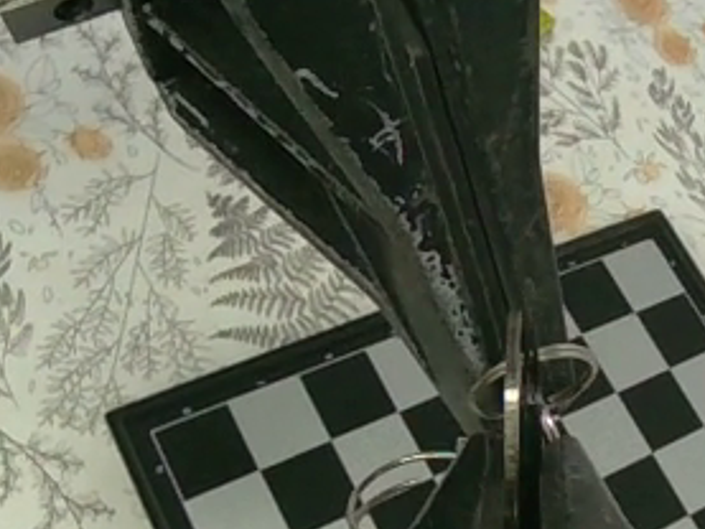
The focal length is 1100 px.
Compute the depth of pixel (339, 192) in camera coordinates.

Pixel (339, 192) sits about 169 millimetres away.

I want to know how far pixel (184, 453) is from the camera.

I'd say 499 millimetres.

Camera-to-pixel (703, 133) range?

Depth: 668 millimetres.

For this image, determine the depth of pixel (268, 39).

127 millimetres or so.

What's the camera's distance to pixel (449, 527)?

I'd say 106 millimetres.

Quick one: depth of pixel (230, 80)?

158 millimetres.

